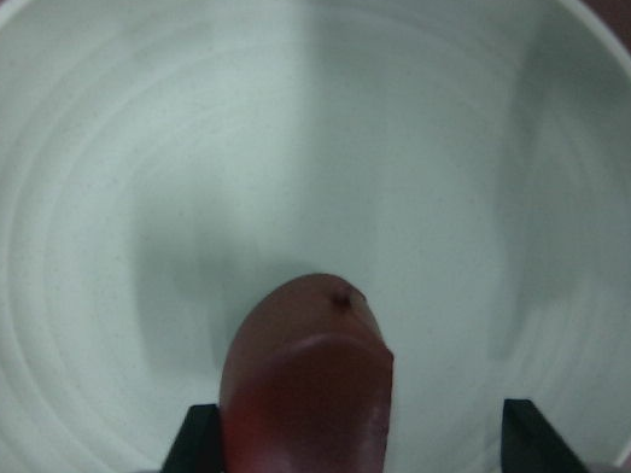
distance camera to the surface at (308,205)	15.2 cm
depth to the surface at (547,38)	12.5 cm
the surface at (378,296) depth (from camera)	16.3 cm
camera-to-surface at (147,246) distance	15.1 cm
